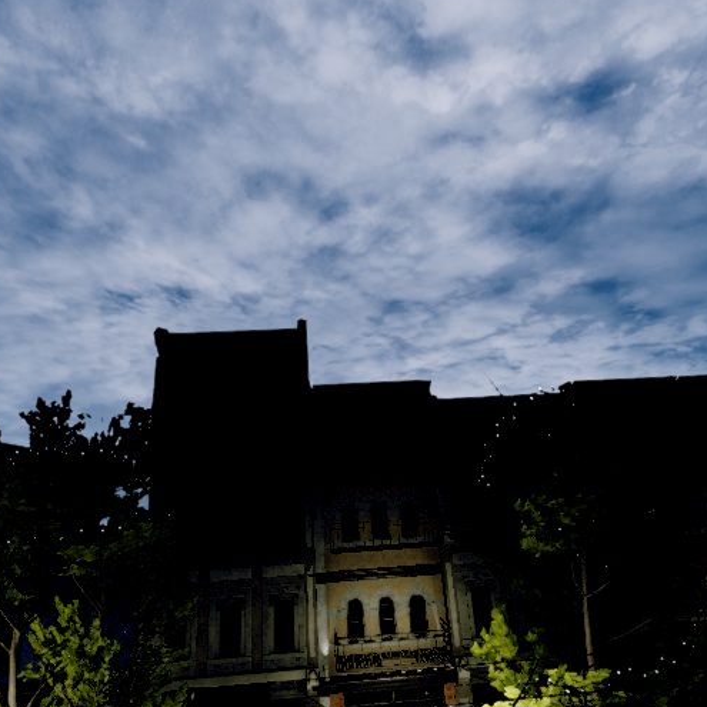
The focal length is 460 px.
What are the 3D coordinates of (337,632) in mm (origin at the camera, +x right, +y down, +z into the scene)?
(-491, 8570, 14011)

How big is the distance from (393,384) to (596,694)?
9.70m

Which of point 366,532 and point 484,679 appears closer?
point 484,679

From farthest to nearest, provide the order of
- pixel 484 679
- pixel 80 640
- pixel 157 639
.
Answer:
pixel 157 639, pixel 484 679, pixel 80 640

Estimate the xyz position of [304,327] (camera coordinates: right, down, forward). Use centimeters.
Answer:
(-172, -83, 1606)

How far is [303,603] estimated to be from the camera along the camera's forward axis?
14.1 meters

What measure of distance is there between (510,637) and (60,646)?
399 inches

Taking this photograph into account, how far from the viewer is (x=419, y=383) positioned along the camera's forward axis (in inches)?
641

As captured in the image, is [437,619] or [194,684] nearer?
[194,684]

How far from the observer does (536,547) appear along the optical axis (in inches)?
409

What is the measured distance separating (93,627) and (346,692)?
7.52 meters

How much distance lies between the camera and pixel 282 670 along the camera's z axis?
1333cm

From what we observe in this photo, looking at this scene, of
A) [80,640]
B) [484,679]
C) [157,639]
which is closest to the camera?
[80,640]

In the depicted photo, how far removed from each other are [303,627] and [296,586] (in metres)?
1.16

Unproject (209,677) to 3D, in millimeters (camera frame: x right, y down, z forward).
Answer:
(-4155, 9375, 13133)

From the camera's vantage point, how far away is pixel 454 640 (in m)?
13.8

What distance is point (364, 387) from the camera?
16376 mm

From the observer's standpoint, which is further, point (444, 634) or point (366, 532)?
point (366, 532)

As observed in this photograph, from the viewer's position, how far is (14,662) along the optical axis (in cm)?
1006

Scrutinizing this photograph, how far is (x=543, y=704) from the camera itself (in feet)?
30.5

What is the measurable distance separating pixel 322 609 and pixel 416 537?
368 centimetres

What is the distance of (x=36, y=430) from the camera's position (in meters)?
10.9

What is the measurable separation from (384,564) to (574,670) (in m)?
6.24
